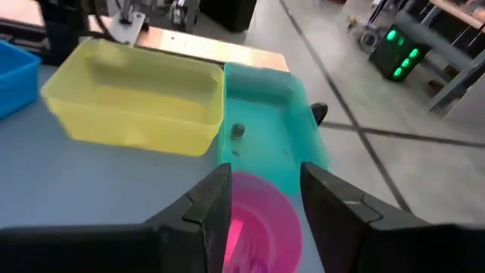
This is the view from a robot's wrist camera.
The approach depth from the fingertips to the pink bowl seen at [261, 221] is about 13.0 cm.
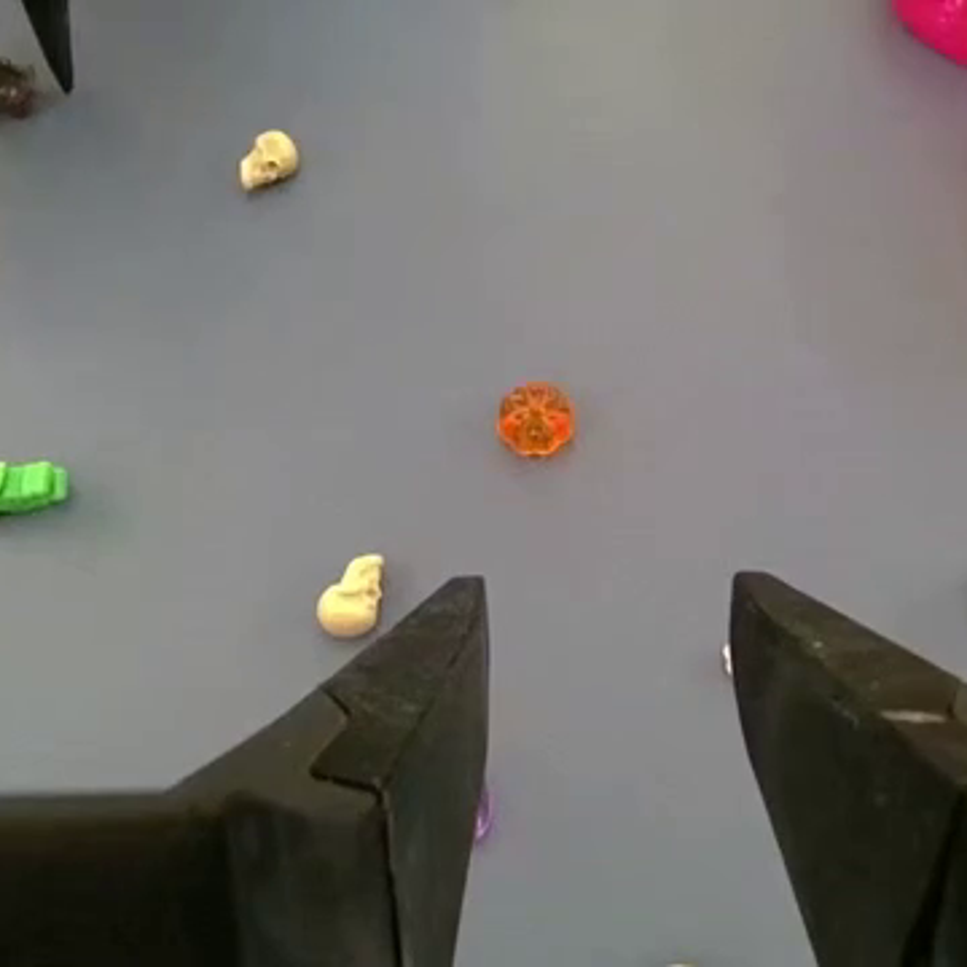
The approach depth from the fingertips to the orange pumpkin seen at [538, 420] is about 15.9 cm.
